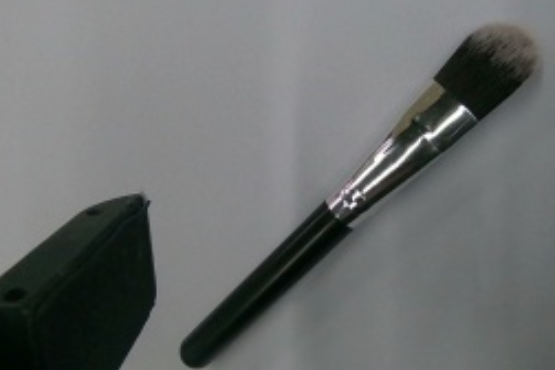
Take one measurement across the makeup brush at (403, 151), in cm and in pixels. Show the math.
True size ~ 14.3 cm
Edges: (189, 366), (524, 31)
Size in the image = sqrt((524 - 189)**2 + (366 - 31)**2) = 474 px
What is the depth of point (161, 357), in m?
0.174
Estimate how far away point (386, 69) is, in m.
0.139
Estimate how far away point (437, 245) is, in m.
0.138
